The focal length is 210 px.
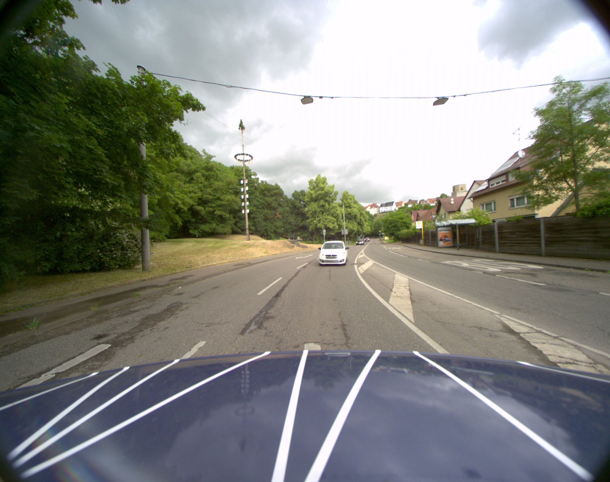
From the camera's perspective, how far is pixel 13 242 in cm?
669

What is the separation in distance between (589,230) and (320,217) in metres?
36.9

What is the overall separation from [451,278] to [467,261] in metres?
5.95

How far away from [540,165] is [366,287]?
12266 millimetres

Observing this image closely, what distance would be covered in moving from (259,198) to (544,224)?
147ft

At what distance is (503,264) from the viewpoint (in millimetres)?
11076

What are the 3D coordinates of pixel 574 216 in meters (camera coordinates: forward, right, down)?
(9.84, 12.33, -1.23)

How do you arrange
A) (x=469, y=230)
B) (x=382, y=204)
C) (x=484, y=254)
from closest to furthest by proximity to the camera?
1. (x=484, y=254)
2. (x=469, y=230)
3. (x=382, y=204)

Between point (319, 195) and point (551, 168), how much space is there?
3503cm

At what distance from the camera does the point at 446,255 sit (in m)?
16.8

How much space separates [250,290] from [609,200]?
14890mm

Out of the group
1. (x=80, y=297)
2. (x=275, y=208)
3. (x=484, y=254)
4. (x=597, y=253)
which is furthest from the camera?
(x=275, y=208)

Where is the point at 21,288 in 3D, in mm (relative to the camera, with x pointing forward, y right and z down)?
(6551, -8715, 1369)

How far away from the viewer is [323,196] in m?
44.0

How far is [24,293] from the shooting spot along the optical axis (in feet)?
22.9

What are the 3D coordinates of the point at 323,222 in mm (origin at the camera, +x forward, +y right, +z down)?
(44044, 3580, -4370)

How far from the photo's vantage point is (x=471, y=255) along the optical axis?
14.9m

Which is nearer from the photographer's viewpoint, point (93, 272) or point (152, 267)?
point (93, 272)

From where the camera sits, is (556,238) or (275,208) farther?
(275,208)

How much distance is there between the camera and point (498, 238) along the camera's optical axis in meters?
14.3

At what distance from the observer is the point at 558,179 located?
1110 cm

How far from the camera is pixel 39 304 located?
5924 millimetres

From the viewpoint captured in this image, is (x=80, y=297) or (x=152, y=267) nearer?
(x=80, y=297)
